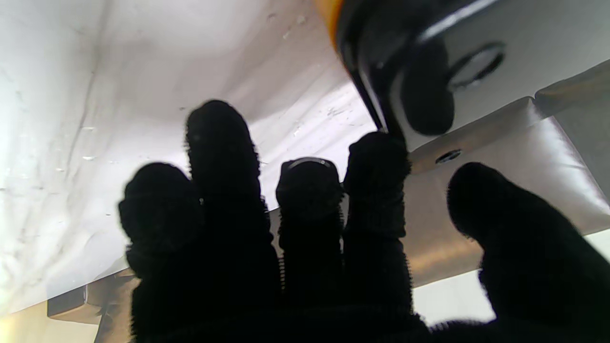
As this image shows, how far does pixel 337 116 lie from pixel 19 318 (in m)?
0.734

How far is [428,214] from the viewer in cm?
38.5

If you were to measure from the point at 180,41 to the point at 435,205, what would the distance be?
38.5 cm

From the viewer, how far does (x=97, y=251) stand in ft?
1.064

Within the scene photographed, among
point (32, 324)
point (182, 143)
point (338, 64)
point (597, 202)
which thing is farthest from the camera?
point (32, 324)

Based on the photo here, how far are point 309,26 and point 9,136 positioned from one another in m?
0.155

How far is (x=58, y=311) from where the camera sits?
0.484 meters

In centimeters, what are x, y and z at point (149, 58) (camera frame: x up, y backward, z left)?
(5.0, -11.3, 6.7)

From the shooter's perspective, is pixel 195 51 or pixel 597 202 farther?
pixel 597 202

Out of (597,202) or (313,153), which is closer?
(313,153)

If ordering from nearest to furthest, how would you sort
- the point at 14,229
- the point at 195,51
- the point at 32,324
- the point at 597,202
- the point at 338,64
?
1. the point at 195,51
2. the point at 338,64
3. the point at 14,229
4. the point at 597,202
5. the point at 32,324

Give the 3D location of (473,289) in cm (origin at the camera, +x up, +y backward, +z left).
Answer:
(-15.8, -34.7, -22.9)

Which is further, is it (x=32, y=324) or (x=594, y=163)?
(x=32, y=324)

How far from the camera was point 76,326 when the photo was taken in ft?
1.534

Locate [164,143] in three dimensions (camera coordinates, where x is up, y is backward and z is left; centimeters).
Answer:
(1.9, -17.0, 9.1)

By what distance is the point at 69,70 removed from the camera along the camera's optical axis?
4.14 inches

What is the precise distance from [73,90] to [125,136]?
0.135ft

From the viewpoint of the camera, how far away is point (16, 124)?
119mm

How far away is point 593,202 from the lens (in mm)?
346

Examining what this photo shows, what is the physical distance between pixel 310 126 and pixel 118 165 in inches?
5.54

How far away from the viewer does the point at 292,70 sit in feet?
0.488

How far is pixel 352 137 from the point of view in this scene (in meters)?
0.269

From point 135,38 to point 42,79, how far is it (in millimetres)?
43
